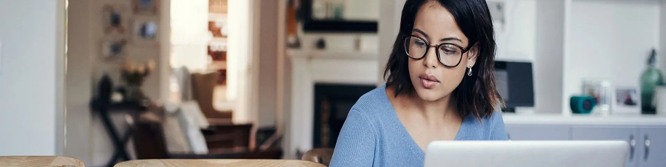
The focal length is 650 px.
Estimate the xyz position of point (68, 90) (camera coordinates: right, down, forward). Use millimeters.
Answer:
(-2473, 64, 6031)

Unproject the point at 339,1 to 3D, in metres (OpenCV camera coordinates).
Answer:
(0.06, -0.75, 5.91)

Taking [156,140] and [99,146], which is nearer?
[156,140]

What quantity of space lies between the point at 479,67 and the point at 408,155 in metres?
0.27

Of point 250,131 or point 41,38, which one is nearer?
point 41,38

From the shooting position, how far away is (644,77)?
134 inches

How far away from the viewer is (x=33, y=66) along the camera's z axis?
2178mm

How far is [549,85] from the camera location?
326 cm

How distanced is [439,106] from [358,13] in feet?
14.5

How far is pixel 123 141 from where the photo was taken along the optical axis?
244 inches

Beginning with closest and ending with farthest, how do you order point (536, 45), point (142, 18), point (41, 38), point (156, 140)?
point (41, 38) < point (536, 45) < point (156, 140) < point (142, 18)

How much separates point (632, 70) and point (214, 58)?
18.9 feet

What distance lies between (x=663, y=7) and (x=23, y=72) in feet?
10.5

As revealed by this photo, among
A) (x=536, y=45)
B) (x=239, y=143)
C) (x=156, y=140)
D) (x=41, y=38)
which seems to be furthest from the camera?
(x=239, y=143)

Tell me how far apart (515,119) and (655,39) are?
1.27 metres

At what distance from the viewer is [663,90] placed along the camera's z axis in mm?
3250

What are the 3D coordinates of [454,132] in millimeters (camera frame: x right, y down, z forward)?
(287, 116, 1522)

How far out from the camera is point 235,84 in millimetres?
8414

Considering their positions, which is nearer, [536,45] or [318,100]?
[536,45]

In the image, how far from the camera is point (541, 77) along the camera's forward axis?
10.9 ft

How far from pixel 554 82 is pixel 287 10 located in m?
3.85

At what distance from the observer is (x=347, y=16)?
19.3 feet

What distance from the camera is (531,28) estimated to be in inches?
134
